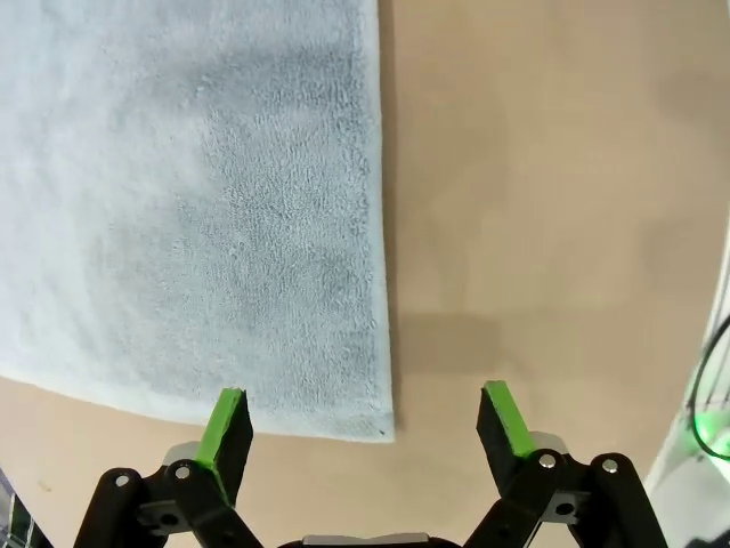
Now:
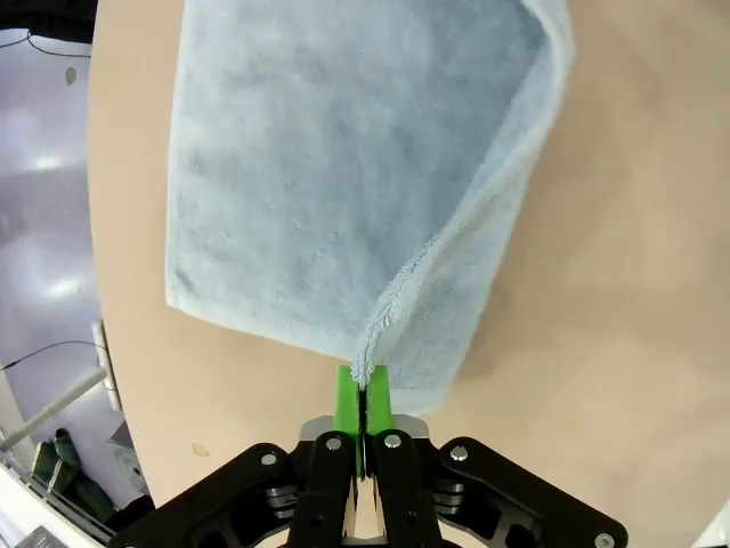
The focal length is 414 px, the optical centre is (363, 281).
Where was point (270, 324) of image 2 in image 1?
[27, 369]
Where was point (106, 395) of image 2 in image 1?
hidden
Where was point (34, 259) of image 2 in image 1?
out of view
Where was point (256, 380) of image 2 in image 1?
[40, 421]
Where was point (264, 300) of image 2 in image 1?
[16, 347]
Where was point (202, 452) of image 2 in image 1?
[47, 488]
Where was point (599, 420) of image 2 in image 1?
[343, 464]
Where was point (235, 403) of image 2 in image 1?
[39, 443]
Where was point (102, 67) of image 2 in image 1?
out of view
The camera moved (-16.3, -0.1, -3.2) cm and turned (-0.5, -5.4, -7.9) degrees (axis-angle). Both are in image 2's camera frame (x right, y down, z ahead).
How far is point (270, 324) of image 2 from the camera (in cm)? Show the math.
In image 1: (27, 369)
Lens distortion: too large to triangulate
Depth: about 27.8 cm
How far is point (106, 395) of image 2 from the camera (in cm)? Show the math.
In image 1: hidden, so can't triangulate
Depth: about 182.4 cm
